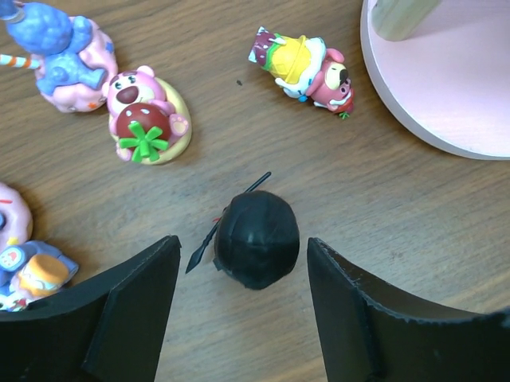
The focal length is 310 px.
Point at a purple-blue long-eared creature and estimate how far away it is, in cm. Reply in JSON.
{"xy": [43, 29], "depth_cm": 17.7}
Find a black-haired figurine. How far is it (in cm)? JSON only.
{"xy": [257, 235], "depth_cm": 13.0}
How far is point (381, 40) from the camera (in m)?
0.197
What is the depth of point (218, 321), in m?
0.222
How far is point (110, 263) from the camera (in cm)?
22.3
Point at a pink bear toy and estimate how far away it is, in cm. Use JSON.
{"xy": [330, 91], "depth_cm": 19.9}
